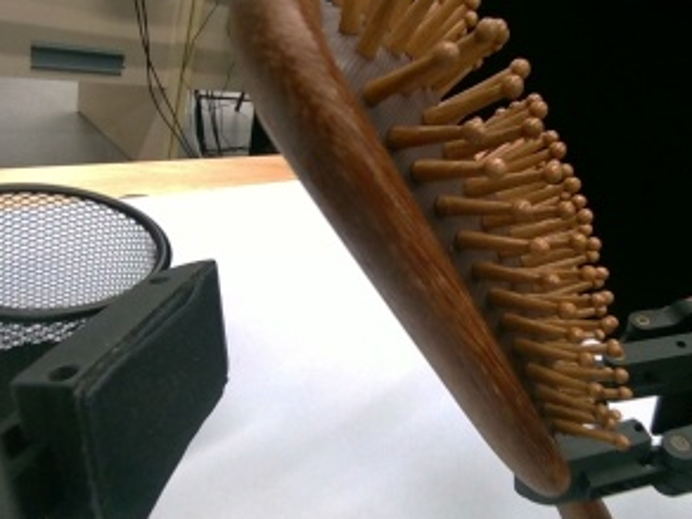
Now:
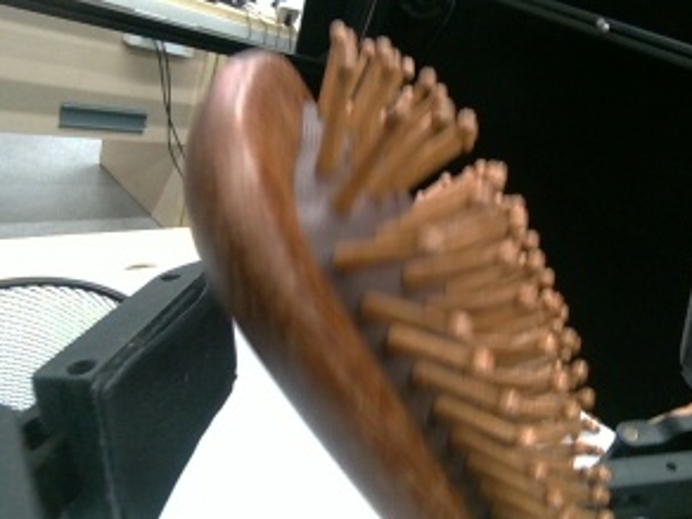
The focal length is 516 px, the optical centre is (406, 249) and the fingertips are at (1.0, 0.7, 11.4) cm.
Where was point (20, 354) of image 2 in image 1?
[16, 262]
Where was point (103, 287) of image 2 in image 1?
[99, 195]
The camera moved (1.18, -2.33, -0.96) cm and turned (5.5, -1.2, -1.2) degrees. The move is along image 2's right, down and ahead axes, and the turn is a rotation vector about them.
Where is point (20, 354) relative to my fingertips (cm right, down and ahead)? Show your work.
In image 1: (16, 262)
Lens distortion: small
Without the rotation = (16, 262) rotated by (-5.5, 1.2, 1.2) degrees = (30, 303)
Disparity in y = 303 - 354 = -51 px
Pixels from centre = 303 - 249 = 54 px
Depth = (focal length · move down - pixels from centre · move ahead) / disparity = (516 · (-2.33) - 54 · (-0.96)) / (-51) = (-1202.28 - (-51.84)) / (-51) = -1150.44 / (-51) = 22.6 cm
Right of the camera ≈ -17.1 cm
Down from the camera ≈ 4.6 cm
From the fingertips = (right, down, depth) - fingertips = (-17.1, 4.6, 22.6) - (1.0, 0.7, 11.4) = (-18.1, 3.9, 11.2) cm
Between the fingers? no
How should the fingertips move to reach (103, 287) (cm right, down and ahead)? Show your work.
In image 1: (99, 195)
Lens distortion: small
Without the rotation = (99, 195) rotated by (-5.5, 1.2, 1.2) degrees = (116, 239)
Disparity in y = 239 - 287 = -48 px
Pixels from centre = 239 - 249 = -10 px
Depth = (focal length · move down - pixels from centre · move ahead) / disparity = (516 · (-2.33) - (-10) · (-0.96)) / (-48) = (-1202.28 - 9.6) / (-48) = -1211.88 / (-48) = 25.2 cm
Right of the camera = (x - centre x) · depth / focal length = (103 - 406) · 25.2 / 516 = -14.8 cm
Down from the camera = (y - centre y) · depth / focal length = (287 - 249) · 25.2 / 516 = 1.9 cm
From the fingertips = (right, down, depth) - fingertips = (-14.8, 1.9, 25.2) - (1.0, 0.7, 11.4) = (-15.8, 1.2, 13.8) cm
Between the fingers? no
